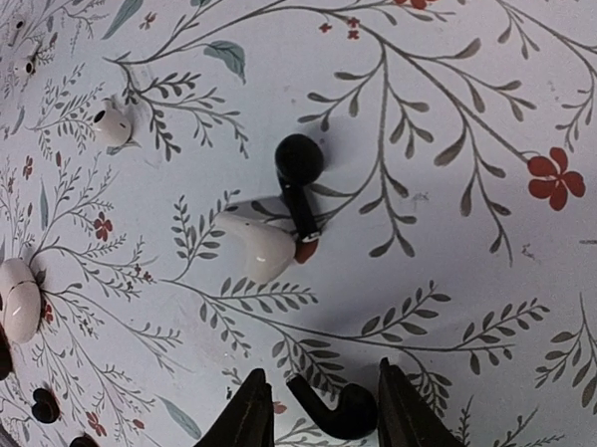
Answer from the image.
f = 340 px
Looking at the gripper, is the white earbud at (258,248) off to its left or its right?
Easy: left.
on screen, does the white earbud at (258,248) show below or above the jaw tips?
In the image, the white earbud at (258,248) is above the jaw tips.
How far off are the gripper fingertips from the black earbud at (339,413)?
About 1.6 cm straight-line.
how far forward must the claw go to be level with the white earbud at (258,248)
About 2.0 cm.
